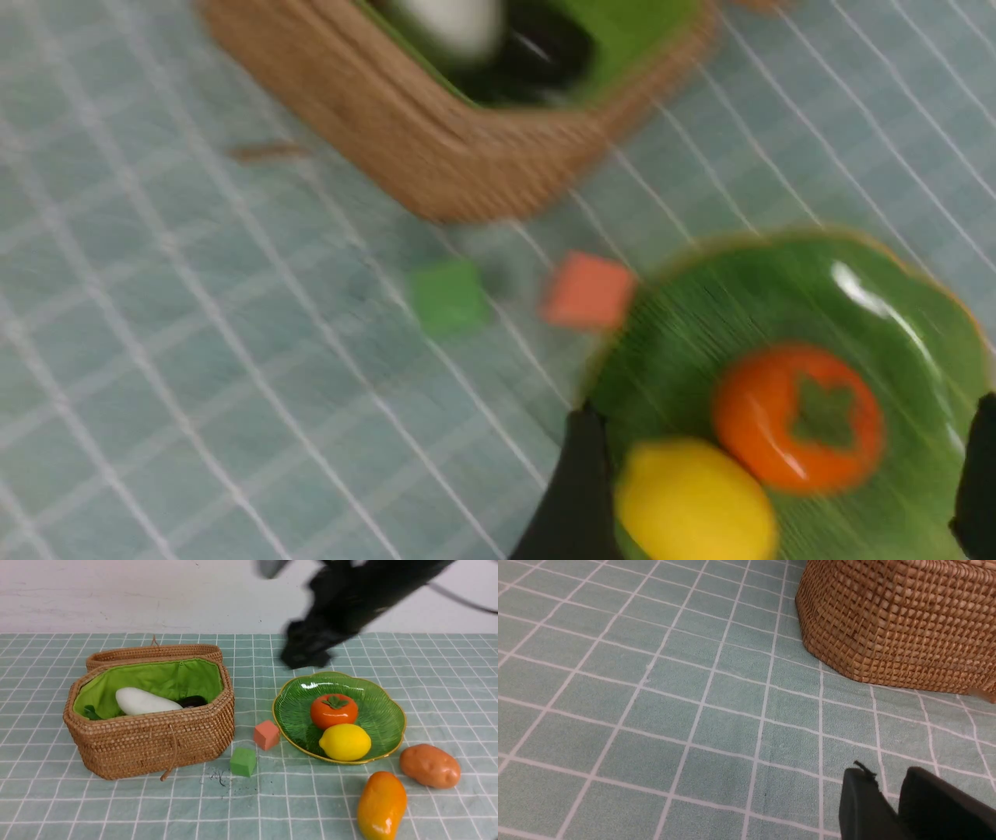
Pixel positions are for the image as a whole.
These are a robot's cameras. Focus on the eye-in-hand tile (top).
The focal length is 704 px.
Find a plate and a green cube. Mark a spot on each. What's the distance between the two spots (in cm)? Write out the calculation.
Plate: at (894, 312), depth ≈ 41.3 cm
Green cube: at (448, 297), depth ≈ 36.7 cm
Gap across the image ≈ 25.6 cm
Depth gap = 41.3 - 36.7 = 4.6 cm
Straight-line distance = √(gap across the image² + depth gap²) = √(25.6² + 4.6²) = 26.0 cm
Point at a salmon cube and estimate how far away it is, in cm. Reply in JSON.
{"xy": [590, 290], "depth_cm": 37.9}
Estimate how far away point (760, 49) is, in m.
0.487
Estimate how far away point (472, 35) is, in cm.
38.3
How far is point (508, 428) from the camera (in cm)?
39.2
